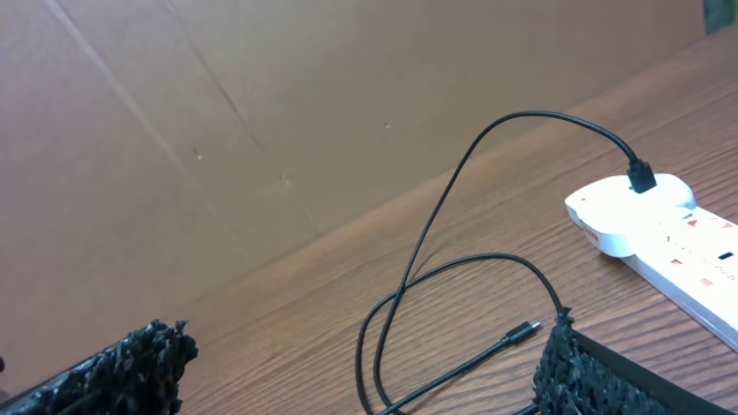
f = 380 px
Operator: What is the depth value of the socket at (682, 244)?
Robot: 26.0 centimeters.
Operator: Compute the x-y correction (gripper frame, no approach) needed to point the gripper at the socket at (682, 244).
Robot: Right: 22.1 centimeters, then down: 6.2 centimeters.
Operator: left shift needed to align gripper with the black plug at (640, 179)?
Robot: No.
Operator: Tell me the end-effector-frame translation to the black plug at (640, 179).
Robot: Right: 19.8 centimeters, then down: 2.3 centimeters, then forward: 18.3 centimeters.
